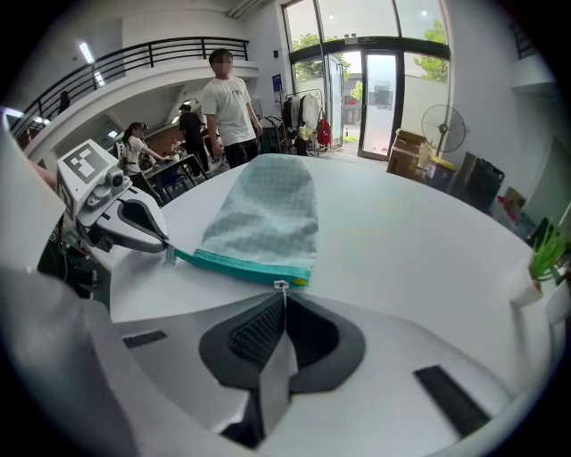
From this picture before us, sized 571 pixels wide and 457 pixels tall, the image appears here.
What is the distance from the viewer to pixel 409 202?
193 millimetres

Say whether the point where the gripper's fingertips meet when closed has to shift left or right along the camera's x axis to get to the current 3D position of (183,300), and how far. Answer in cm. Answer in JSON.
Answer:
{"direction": "left", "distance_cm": 10.3}

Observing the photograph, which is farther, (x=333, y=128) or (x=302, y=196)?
(x=333, y=128)

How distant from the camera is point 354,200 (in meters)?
0.210

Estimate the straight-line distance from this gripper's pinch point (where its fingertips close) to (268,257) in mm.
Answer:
31

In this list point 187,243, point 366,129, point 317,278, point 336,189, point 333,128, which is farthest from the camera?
point 333,128

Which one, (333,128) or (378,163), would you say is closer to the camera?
(378,163)

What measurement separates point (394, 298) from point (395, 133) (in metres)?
3.342

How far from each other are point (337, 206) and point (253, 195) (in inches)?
5.01

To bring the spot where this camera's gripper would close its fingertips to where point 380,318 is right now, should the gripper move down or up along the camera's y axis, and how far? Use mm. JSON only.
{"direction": "down", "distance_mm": 25}

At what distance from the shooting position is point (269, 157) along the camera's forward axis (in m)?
0.187

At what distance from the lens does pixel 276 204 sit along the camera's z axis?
0.171 meters

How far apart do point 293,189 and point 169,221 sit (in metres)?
0.256

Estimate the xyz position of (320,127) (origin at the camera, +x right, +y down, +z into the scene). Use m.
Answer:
(0.786, -2.198, 2.559)

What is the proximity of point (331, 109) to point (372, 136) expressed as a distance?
3.774ft

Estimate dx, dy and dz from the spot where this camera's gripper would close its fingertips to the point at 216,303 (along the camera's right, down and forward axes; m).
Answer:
(-0.060, 0.023, 0.004)

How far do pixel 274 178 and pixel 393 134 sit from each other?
3.318m

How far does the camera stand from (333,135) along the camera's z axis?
2.976 m

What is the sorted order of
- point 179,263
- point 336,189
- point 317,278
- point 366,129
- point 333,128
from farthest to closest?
1. point 333,128
2. point 366,129
3. point 336,189
4. point 179,263
5. point 317,278

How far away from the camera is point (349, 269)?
12.4 centimetres

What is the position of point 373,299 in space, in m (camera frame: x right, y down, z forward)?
(0.078, 0.066, 0.098)

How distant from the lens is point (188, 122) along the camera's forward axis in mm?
2041

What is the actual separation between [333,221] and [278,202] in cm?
7.8

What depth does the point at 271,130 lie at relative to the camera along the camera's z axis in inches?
118.87

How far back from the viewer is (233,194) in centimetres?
18.2

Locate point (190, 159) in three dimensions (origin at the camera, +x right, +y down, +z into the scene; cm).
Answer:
(-111.7, -77.8, 129.0)
